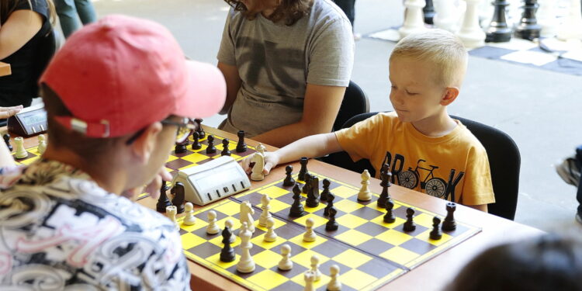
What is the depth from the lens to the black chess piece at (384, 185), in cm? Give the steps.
Edge pixels: (388, 164), (382, 207)
Real size parallel to the image plane ≈ 11.2 cm
Size in pixels = sqrt((388 - 382)^2 + (207 - 164)^2) = 43 px
Focal length ≈ 690 px
Distance from the camera = focal length * real size / size in pixels = 690 * 11.2 / 43 = 179.7 cm
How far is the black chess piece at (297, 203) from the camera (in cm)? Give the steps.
Edge pixels: (298, 185), (293, 218)
Real size parallel to the image plane ≈ 8.3 cm
Size in pixels = sqrt((298 - 293)^2 + (218 - 185)^2) = 33 px
Distance from the camera = focal length * real size / size in pixels = 690 * 8.3 / 33 = 173.5 cm
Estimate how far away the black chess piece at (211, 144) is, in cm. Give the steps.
Edge pixels: (210, 134), (210, 154)
Real size parallel to the image plane ≈ 6.0 cm
Size in pixels = 154 - 134 = 20 px
Distance from the camera = focal length * real size / size in pixels = 690 * 6.0 / 20 = 207.0 cm
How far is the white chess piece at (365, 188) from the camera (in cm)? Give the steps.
Edge pixels: (364, 169), (364, 202)
Real size parallel to the image plane ≈ 8.3 cm
Size in pixels = 202 - 169 = 33 px
Distance from the camera = focal length * real size / size in pixels = 690 * 8.3 / 33 = 173.5 cm
